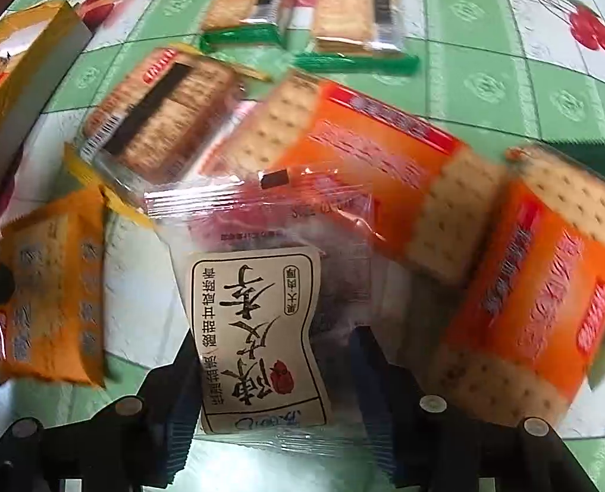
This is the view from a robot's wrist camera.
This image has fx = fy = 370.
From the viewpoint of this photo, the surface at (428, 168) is 13 centimetres away.
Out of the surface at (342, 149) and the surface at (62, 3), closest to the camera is the surface at (342, 149).
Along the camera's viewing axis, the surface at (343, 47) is 16 centimetres out.
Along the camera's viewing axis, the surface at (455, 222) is 12 centimetres out.
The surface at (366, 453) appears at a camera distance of 12 centimetres.
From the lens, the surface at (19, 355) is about 13 centimetres away.
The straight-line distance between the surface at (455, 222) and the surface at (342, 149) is 5 centimetres.
